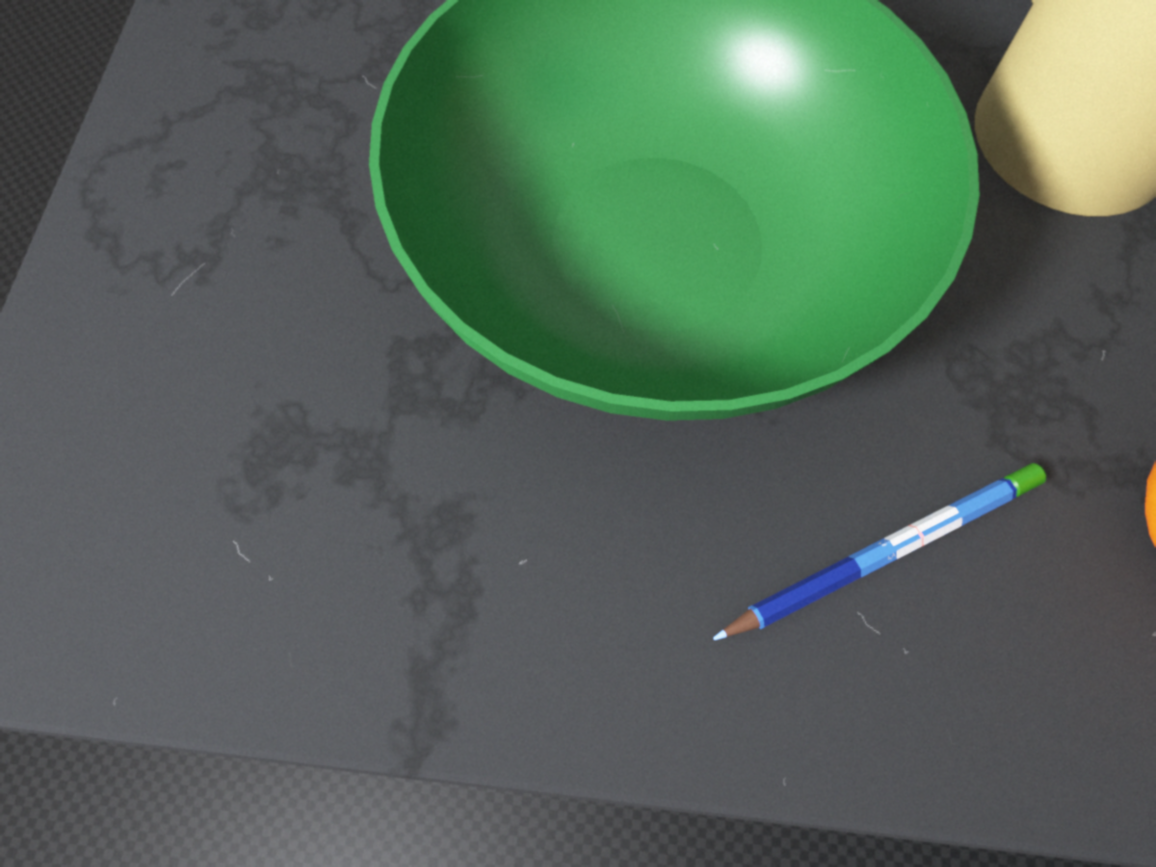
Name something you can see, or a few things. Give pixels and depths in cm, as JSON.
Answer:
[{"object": "pencil", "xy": [885, 550], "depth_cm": 28.9}]

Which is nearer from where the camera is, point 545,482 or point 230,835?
point 545,482

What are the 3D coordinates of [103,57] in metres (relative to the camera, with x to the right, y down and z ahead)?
(-0.785, -0.623, 1.501)

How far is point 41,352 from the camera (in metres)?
0.321

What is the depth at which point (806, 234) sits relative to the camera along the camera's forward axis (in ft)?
1.107

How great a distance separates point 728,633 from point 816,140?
0.188m

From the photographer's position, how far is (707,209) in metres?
0.346

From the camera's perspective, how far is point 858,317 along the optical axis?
0.989ft

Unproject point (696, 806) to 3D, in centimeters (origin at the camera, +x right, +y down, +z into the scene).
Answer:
(3.4, 10.9, 26.5)

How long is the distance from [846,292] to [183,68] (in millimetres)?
283

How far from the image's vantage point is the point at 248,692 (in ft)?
0.902

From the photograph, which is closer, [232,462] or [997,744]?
[997,744]

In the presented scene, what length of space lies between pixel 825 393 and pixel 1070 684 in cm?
11.9

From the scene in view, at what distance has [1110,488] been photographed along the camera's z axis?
0.306 meters

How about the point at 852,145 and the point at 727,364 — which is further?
the point at 852,145

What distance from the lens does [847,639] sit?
0.284 metres

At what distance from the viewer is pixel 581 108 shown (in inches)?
13.95
